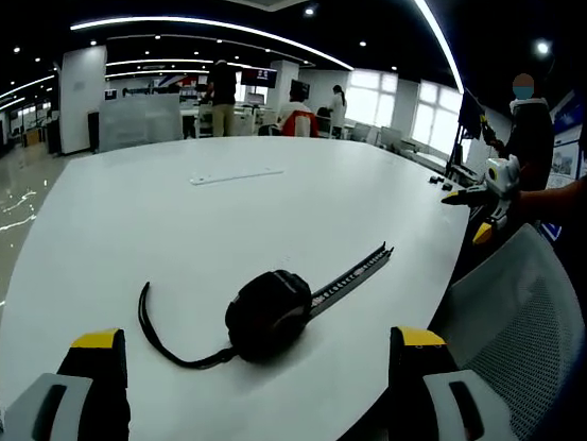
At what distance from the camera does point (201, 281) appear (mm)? 277
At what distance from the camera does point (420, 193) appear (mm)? 826
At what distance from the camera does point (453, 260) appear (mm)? 426
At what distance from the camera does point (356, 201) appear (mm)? 610
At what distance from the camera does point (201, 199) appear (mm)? 471
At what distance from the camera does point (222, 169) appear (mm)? 656
